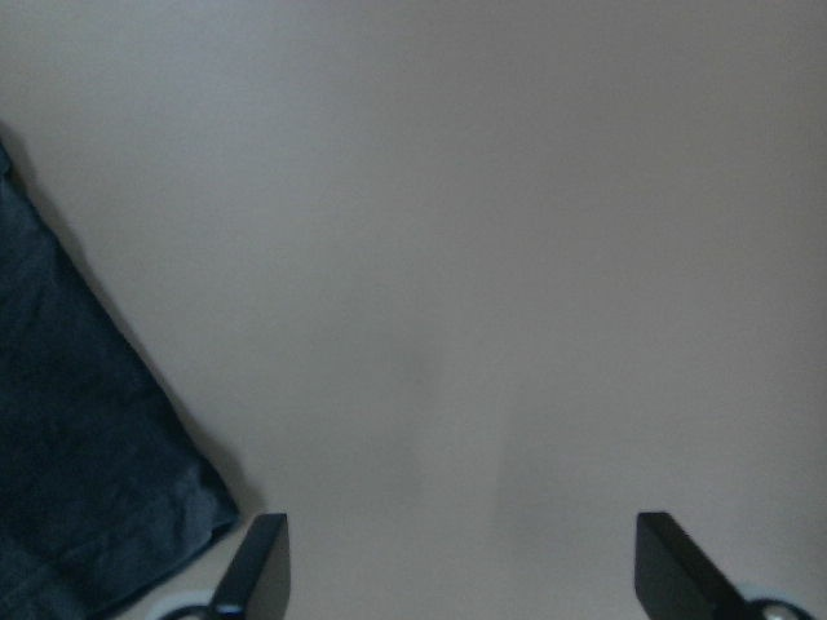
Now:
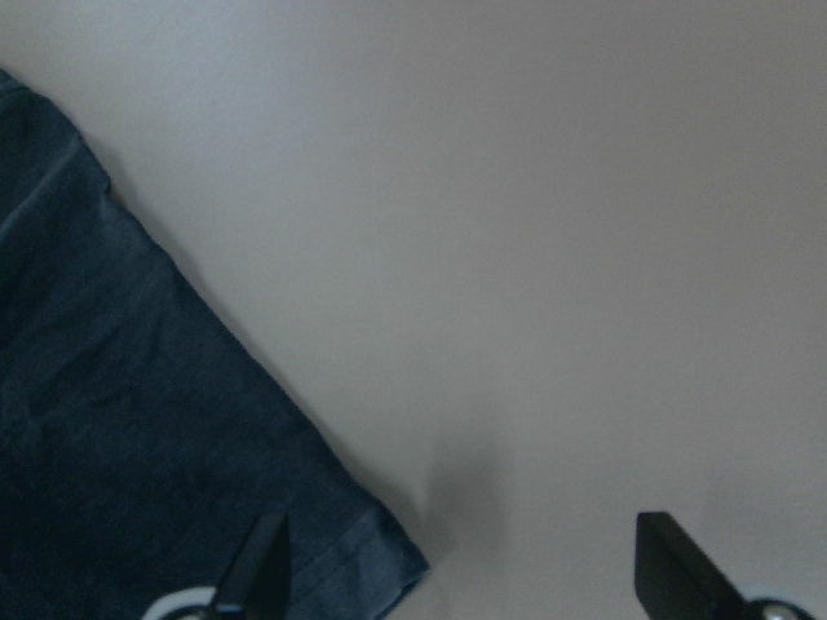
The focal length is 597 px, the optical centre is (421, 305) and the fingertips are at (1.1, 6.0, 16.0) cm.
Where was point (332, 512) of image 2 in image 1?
[166, 464]
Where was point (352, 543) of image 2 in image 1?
[181, 491]
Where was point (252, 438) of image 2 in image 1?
[107, 399]
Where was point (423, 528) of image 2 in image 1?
[242, 482]
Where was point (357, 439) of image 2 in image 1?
[199, 406]
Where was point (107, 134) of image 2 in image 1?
[15, 122]
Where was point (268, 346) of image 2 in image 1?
[135, 322]
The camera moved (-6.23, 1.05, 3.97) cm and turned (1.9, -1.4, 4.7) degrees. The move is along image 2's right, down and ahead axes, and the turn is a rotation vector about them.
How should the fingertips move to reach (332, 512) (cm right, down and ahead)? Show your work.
In image 1: (166, 464)
Lens distortion: small
Corrected for the turn = (166, 464) rotated by (-1.9, 1.4, -4.7) degrees = (195, 504)
Disparity in x = 195 - 332 = -137 px
Pixels from centre = 195 - 421 = -226 px
Depth = (focal length * move right - pixels from centre * move ahead) / disparity = (597 * (-6.23) - (-226) * 3.97) / (-137) = (-3719.31 - (-897.22)) / (-137) = -2822.09 / (-137) = 20.6 cm
Right of the camera = (x - centre x) * depth / focal length = (332 - 421) * 20.6 / 597 = -3.1 cm
Down from the camera = (y - centre y) * depth / focal length = (512 - 305) * 20.6 / 597 = 7.1 cm
From the fingertips = (right, down, depth) - fingertips = (-3.1, 7.1, 20.6) - (1.1, 6.0, 16.0) = (-4.2, 1.1, 4.6) cm
If I closed now, would that point be between the fingertips? no
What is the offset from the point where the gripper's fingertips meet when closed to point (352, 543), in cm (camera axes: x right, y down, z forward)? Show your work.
In image 1: (181, 491)
Lens distortion: small
Corrected for the turn = (181, 491) rotated by (-1.9, 1.4, -4.7) degrees = (212, 530)
Disparity in x = 212 - 352 = -140 px
Pixels from centre = 212 - 421 = -209 px
Depth = (focal length * move right - pixels from centre * move ahead) / disparity = (597 * (-6.23) - (-209) * 3.97) / (-140) = (-3719.31 - (-829.73)) / (-140) = -2889.58 / (-140) = 20.6 cm
Right of the camera = (x - centre x) * depth / focal length = (352 - 421) * 20.6 / 597 = -2.4 cm
Down from the camera = (y - centre y) * depth / focal length = (543 - 305) * 20.6 / 597 = 8.2 cm
From the fingertips = (right, down, depth) - fingertips = (-2.4, 8.2, 20.6) - (1.1, 6.0, 16.0) = (-3.5, 2.2, 4.6) cm
If I closed now, would that point be between the fingertips? no
